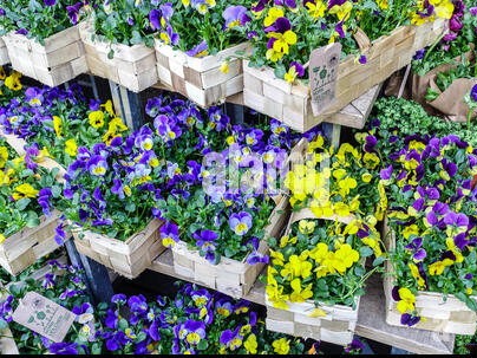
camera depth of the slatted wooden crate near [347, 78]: 129 centimetres
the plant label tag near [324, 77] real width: 4 centimetres
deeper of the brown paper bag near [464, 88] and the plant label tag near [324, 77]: The brown paper bag
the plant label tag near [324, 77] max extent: 11 centimetres
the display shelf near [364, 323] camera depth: 135 centimetres
